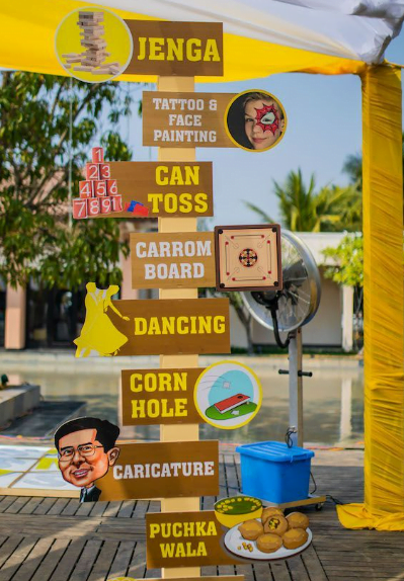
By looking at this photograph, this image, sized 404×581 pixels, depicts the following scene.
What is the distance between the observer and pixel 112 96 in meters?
10.5

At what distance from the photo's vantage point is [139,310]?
121 inches

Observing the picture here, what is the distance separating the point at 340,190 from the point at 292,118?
102 ft

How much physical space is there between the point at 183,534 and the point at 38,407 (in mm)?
9053

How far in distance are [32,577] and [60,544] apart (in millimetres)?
609

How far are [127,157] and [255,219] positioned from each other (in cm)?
2418

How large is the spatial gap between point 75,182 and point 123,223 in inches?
558

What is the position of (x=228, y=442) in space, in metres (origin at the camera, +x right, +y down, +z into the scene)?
(0.34, 1.97, 9.48)

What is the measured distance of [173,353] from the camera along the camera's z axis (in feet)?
10.1

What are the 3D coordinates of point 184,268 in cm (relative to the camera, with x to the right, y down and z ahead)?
(-7, -9, 312)

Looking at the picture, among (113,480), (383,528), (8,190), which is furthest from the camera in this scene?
(8,190)

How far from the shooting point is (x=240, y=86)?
246 inches

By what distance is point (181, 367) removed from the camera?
122 inches

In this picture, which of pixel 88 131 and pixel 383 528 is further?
pixel 88 131

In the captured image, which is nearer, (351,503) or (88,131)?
(351,503)

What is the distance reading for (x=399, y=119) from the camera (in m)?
5.66

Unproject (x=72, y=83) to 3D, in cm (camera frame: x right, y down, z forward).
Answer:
(-183, -292, 1042)

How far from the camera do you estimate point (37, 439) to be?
28.4 feet

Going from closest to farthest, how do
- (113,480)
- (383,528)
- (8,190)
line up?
(113,480)
(383,528)
(8,190)

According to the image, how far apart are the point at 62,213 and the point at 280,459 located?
755 cm

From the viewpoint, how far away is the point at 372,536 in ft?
17.1

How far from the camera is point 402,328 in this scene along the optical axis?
560 cm

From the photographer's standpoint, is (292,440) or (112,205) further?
(292,440)
